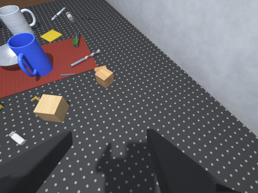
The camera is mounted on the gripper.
> does the battery at pixel 76,40 sit closer to the lens than the plug at pixel 17,137 does
Format: JSON
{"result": false}
> does the mug at pixel 30,55 sit closer to the lens than point 6,159 does
Format: JSON
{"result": false}
> does the hex key at pixel 35,98 sit closer to the lens than point 82,178 does
Format: JSON
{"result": false}
> does point 118,118 sit closer to the lens than point 97,30 does
Format: JSON
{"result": true}
> Where along the depth axis is the block at pixel 104,77, counting from the camera (inches)? Format: JSON
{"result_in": 15.6}
> Give me the direct distance from point 210,44 to the mug at pixel 30,55. Give it in inches. Format: JSON
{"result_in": 20.0}
> What depth would a depth sensor at the camera report for point 140,130 (inches)? Format: JSON
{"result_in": 13.9}
> What's the camera's distance to point 210,44 (inches)? Format: JSON
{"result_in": 15.2}
